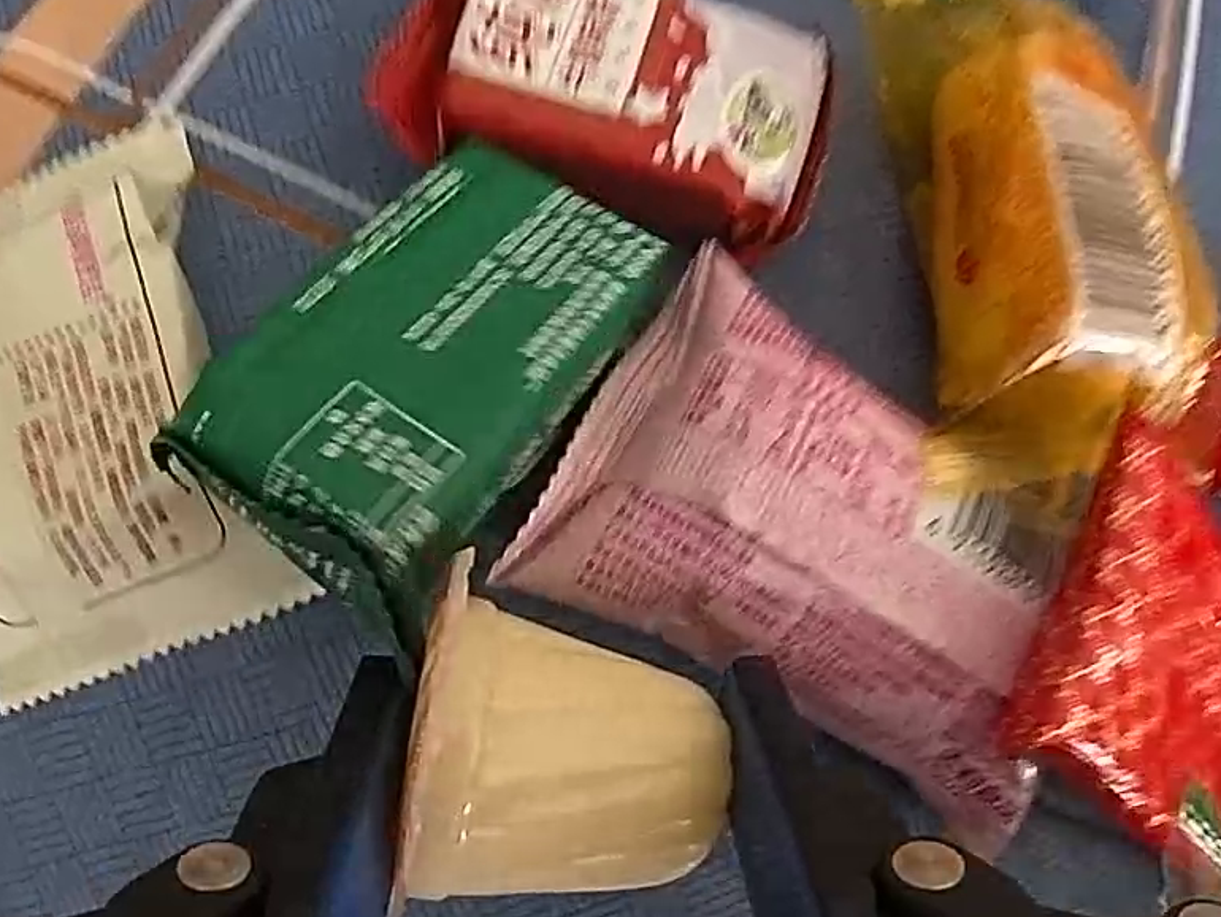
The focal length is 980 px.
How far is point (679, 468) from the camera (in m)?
0.14
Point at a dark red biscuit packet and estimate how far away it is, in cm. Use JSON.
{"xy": [1164, 679], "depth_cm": 13.0}
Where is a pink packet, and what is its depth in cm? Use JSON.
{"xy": [733, 500], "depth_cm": 13.3}
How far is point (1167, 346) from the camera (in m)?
0.13
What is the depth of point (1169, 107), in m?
0.20
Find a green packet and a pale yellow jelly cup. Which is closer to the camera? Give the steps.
Green packet: pixel (381, 408), depth ≈ 13.0 cm
Pale yellow jelly cup: pixel (565, 767), depth ≈ 10.2 cm
Depths: 10.2 < 13.0
Closer: pale yellow jelly cup
